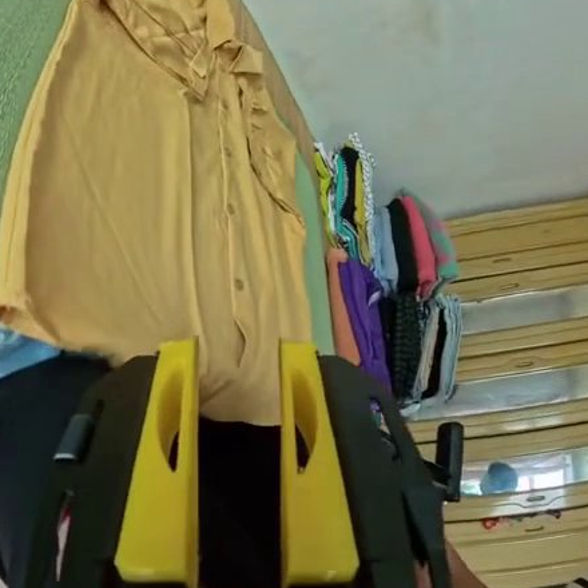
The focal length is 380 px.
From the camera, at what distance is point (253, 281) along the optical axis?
0.56 meters

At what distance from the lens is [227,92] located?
2.192ft

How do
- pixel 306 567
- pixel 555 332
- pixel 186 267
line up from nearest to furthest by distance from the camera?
pixel 306 567 → pixel 186 267 → pixel 555 332

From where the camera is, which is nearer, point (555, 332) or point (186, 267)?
point (186, 267)

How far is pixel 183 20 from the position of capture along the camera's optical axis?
538 millimetres

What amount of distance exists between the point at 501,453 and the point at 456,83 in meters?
1.58

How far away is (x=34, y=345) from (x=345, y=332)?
2.906 feet

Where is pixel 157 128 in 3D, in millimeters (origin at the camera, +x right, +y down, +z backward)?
(-158, -205, -417)

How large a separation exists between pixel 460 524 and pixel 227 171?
70.03 inches

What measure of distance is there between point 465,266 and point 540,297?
1.393 feet

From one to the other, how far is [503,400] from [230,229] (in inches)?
65.64

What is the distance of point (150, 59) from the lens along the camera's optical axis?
435 mm

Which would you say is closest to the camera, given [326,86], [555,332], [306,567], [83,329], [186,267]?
[306,567]

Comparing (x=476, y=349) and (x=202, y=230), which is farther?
(x=476, y=349)

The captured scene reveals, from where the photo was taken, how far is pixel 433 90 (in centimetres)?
124.0

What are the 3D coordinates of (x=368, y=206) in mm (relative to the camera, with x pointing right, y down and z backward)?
(245, -289, -1227)

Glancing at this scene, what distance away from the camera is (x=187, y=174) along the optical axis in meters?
0.46

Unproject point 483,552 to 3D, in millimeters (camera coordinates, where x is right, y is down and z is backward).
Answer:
(946, 1149, -1379)

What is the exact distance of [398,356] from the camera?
1.34m

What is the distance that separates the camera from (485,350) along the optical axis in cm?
173.4

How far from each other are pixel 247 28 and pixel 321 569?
111.0cm

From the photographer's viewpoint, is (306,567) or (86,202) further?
(86,202)

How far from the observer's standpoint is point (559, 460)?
1473 mm
